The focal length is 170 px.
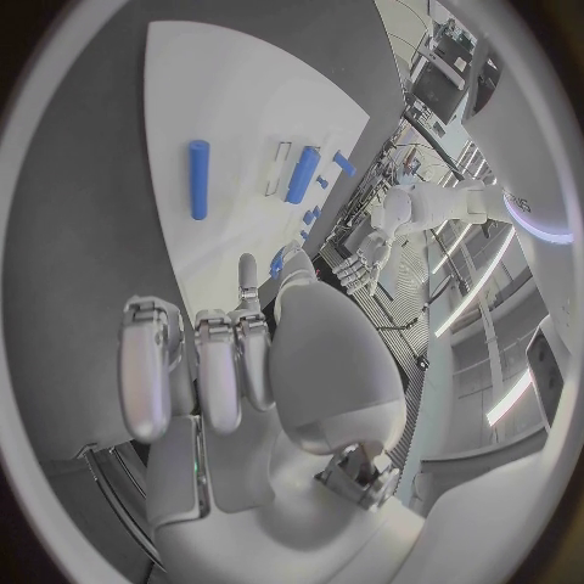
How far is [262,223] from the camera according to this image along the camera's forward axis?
0.762ft

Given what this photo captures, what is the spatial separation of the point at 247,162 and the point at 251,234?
101mm

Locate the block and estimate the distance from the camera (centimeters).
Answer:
[302, 174], 17.7 centimeters

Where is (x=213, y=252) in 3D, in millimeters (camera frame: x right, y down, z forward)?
(-88, -37, 184)

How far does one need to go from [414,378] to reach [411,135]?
189.4cm

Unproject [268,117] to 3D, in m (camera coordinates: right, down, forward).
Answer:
(-0.016, -0.123, 0.114)

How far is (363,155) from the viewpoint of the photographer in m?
0.399

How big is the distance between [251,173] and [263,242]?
0.456ft

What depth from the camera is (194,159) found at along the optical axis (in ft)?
0.276

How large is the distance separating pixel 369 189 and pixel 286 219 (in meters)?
0.677

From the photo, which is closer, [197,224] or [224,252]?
[197,224]

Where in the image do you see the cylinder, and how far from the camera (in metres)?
(200, 179), 0.095 metres

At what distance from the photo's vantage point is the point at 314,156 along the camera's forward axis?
163 millimetres

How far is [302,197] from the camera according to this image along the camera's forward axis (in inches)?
8.25

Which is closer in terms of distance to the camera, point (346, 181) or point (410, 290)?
point (346, 181)

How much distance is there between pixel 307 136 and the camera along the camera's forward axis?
0.553 feet

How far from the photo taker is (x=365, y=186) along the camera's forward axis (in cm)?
69.6

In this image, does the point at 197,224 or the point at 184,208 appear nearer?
the point at 184,208

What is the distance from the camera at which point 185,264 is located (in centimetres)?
15.5
